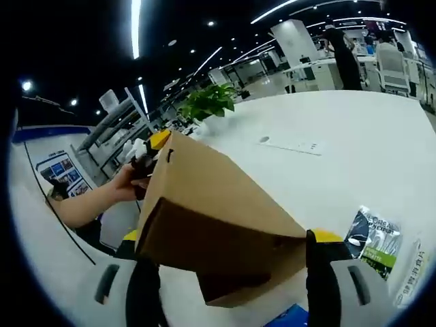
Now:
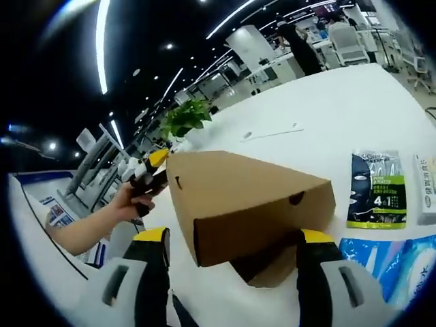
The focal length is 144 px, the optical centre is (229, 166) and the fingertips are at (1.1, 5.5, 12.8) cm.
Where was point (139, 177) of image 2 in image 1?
[139, 159]
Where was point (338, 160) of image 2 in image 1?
[341, 211]
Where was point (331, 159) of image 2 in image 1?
[334, 206]
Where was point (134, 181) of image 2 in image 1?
[135, 162]
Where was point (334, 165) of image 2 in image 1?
[334, 214]
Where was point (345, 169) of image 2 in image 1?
[343, 226]
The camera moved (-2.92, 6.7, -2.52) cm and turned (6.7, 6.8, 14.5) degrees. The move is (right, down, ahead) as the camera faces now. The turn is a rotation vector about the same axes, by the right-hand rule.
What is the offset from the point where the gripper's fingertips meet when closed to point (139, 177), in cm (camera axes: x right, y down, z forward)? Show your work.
Same point in image 1: (139, 159)
Lens distortion: too large to triangulate
Depth ≈ 26.2 cm
Right of the camera ≈ -19.3 cm
Down from the camera ≈ 2.3 cm
From the fingertips = (right, down, depth) - fingertips = (-19.3, 2.3, 26.2) - (1.1, 5.5, 12.8) = (-20.4, -3.2, 13.4) cm
Would the fingertips close on that exact spot? no
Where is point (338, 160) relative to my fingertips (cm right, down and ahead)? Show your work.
Same point in image 1: (341, 211)
Lens distortion: too large to triangulate
Depth ≈ 23.8 cm
Right of the camera ≈ 23.0 cm
Down from the camera ≈ -1.3 cm
From the fingertips = (right, down, depth) - fingertips = (23.0, -1.3, 23.8) - (1.1, 5.5, 12.8) = (21.9, -6.8, 11.0) cm
Would the fingertips close on that exact spot? no
